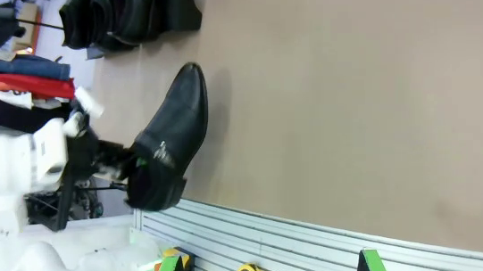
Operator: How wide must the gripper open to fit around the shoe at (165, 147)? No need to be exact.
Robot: My estimate is 10 cm.
